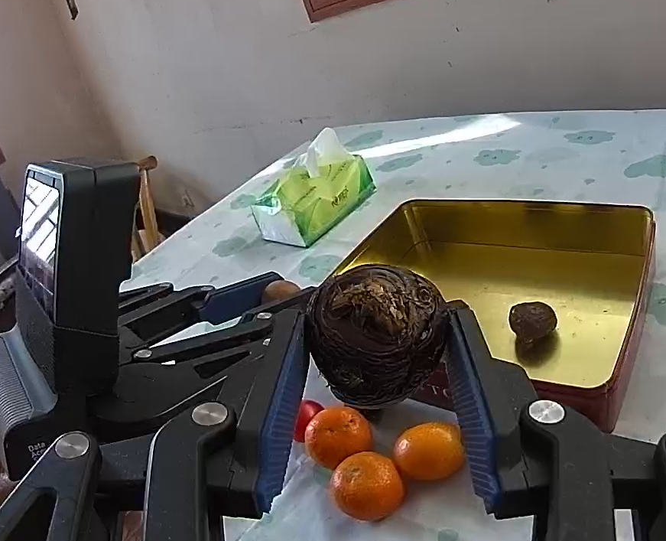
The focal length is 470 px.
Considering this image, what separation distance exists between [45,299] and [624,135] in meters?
0.595

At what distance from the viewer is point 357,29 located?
91.1cm

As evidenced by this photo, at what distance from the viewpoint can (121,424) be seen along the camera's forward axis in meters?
0.147

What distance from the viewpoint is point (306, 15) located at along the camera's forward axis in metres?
0.984

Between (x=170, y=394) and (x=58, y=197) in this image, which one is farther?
(x=170, y=394)

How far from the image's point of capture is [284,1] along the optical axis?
3.279ft

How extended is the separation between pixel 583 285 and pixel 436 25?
64.8cm

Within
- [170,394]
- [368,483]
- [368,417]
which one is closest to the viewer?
[170,394]

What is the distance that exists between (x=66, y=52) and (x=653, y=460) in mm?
3139

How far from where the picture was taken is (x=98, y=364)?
5.92 inches

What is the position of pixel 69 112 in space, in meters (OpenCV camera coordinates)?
(-1.654, -0.904, 2.458)

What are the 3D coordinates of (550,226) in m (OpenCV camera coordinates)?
(0.182, -0.034, 0.363)

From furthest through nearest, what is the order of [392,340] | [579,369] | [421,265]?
[421,265] → [579,369] → [392,340]

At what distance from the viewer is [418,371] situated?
4.48 inches

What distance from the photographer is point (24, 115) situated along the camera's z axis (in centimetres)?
230.1

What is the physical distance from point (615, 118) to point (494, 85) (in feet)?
0.986

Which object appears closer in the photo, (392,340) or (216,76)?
(392,340)

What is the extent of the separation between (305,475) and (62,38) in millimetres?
3000

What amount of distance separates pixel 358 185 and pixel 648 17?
0.505 meters

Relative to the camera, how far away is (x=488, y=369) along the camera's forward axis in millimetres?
92

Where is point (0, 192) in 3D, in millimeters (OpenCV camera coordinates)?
(-1928, -363, 2191)

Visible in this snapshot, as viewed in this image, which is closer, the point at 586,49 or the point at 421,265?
the point at 421,265

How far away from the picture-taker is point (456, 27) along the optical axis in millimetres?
752
